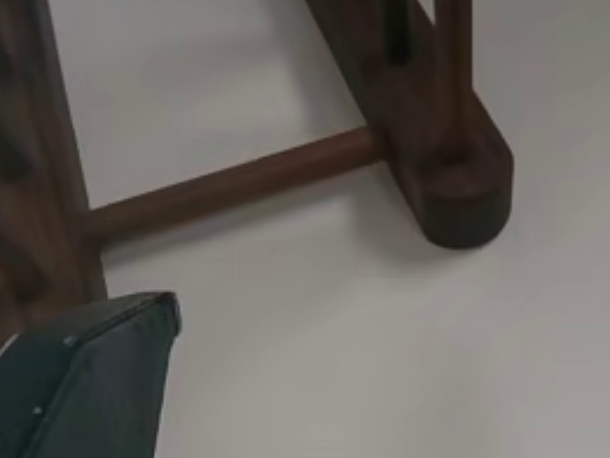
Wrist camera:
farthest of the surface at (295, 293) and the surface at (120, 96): the surface at (120, 96)
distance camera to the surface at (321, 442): 0.183 m
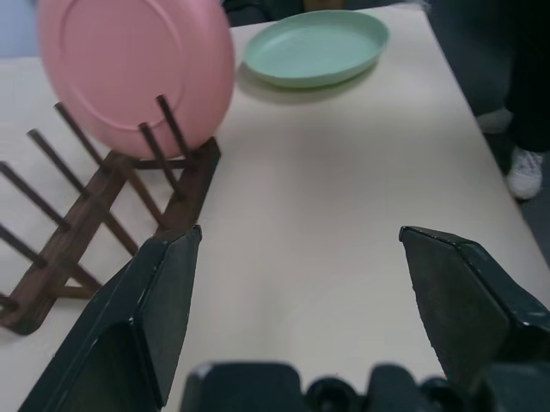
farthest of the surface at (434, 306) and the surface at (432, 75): the surface at (432, 75)
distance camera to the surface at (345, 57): 0.426 m
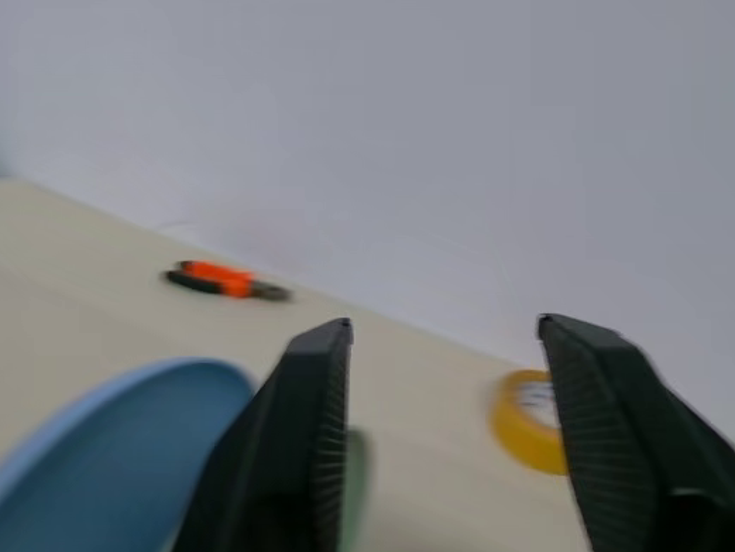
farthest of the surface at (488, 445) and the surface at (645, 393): the surface at (488, 445)
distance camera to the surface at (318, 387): 0.071 m
